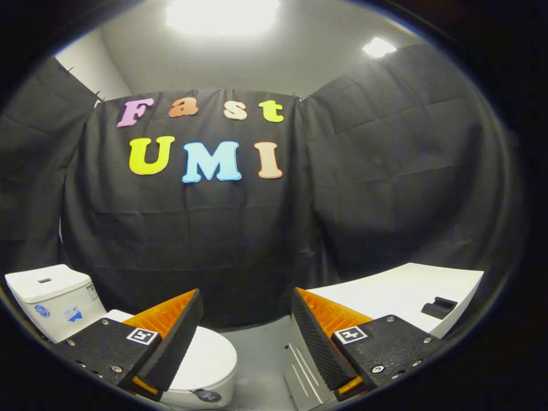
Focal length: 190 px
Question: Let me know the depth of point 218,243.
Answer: 1.027 m.

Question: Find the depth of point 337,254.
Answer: 1.035 m.

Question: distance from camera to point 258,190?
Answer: 1.171 m.

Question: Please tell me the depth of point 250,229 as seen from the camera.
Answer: 1.107 m.

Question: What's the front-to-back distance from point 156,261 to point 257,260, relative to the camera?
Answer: 0.230 m.

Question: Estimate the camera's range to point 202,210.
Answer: 1.026 m.

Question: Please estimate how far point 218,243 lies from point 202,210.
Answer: 0.236 m.

